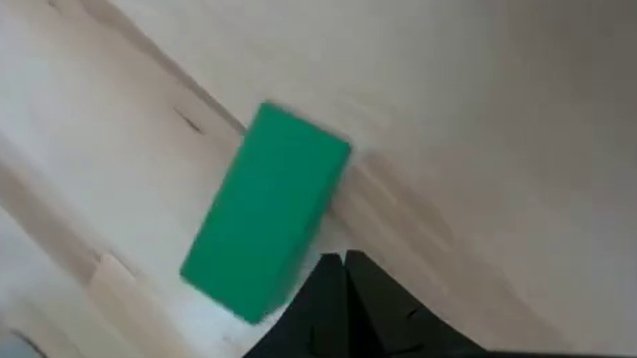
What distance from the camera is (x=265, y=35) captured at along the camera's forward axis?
0.375 feet

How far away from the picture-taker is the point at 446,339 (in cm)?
6.4

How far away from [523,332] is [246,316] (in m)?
0.072

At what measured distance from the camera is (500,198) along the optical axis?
0.102 meters

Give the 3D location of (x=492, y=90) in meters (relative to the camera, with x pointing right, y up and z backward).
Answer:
(0.036, 0.019, -0.095)

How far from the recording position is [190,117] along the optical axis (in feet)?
0.439

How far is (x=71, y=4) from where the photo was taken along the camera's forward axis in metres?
0.140

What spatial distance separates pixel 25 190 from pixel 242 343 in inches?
4.84

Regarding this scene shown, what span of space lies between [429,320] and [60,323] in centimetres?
21.9

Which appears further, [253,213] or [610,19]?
[253,213]

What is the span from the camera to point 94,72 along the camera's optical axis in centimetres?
14.6

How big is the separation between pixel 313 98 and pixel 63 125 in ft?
0.355

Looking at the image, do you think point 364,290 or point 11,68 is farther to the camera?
point 11,68

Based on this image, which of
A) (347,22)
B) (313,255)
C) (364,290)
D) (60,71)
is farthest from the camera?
(60,71)

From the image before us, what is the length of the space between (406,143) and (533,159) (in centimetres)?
2.7

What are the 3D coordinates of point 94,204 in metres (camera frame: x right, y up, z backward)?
(-0.090, -0.010, -0.170)

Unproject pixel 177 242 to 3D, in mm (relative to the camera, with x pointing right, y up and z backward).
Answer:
(-51, -23, -156)

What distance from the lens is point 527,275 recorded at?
10.5 centimetres

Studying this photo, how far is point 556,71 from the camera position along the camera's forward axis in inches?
3.52

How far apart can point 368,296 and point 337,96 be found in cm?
5.3

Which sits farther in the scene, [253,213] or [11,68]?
[11,68]

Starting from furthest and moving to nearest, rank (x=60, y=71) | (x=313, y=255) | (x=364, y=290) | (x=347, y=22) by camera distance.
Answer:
1. (x=60, y=71)
2. (x=313, y=255)
3. (x=347, y=22)
4. (x=364, y=290)

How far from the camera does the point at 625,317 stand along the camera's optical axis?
9.8cm
